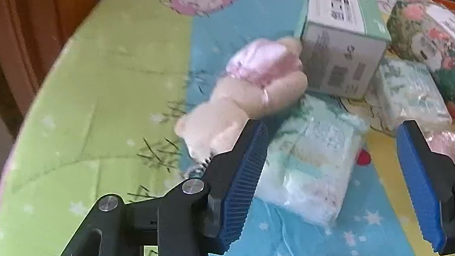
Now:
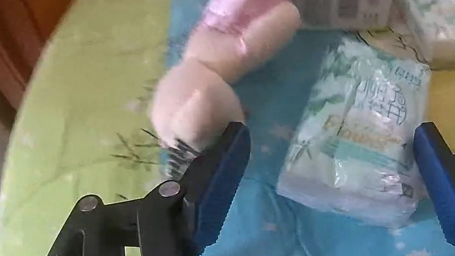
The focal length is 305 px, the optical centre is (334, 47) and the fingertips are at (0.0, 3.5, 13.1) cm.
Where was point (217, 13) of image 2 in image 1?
[247, 67]
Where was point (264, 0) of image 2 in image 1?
[284, 67]
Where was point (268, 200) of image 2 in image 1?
[263, 206]
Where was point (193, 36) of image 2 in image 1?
[223, 78]
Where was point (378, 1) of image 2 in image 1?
[360, 78]
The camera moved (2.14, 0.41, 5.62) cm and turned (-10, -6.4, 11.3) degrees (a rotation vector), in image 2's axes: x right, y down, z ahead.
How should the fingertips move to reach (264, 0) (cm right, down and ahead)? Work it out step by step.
In image 1: (284, 67)
Lens distortion: small
With the camera's turn undone = (284, 67) rotated by (10, 6.4, -11.3) degrees = (318, 20)
Parallax in x = 318 - 264 = 54 px
Pixels from centre = 318 - 334 = -16 px
Depth = (focal length * move right - pixels from centre * move ahead) / parallax = (305 * 2.14 - (-16) * 5.62) / 54 = (652.7 - (-89.92)) / 54 = 742.62 / 54 = 13.8 cm
Right of the camera ~ -3.3 cm
Down from the camera ~ -2.2 cm
From the fingertips = (right, down, depth) - fingertips = (-3.3, -2.2, 13.8) - (0.0, 3.5, 13.1) = (-3.3, -5.7, 0.7) cm
Between the fingers? no
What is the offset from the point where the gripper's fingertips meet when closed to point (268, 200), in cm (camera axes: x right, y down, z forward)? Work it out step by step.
In image 1: (263, 206)
Lens distortion: significant, but it mostly cancels in the depth
With the camera's turn undone = (263, 206) rotated by (10, 6.4, -11.3) degrees = (326, 148)
Parallax in x = 326 - 268 = 58 px
Pixels from centre = 326 - 334 = -8 px
Depth = (focal length * move right - pixels from centre * move ahead) / parallax = (305 * 2.14 - (-8) * 5.62) / 58 = (652.7 - (-44.96)) / 58 = 697.66 / 58 = 12.0 cm
Right of the camera ~ -2.9 cm
Down from the camera ~ 6.7 cm
From the fingertips = (right, down, depth) - fingertips = (-2.9, 6.7, 12.0) - (0.0, 3.5, 13.1) = (-2.9, 3.2, -1.1) cm
Between the fingers? no
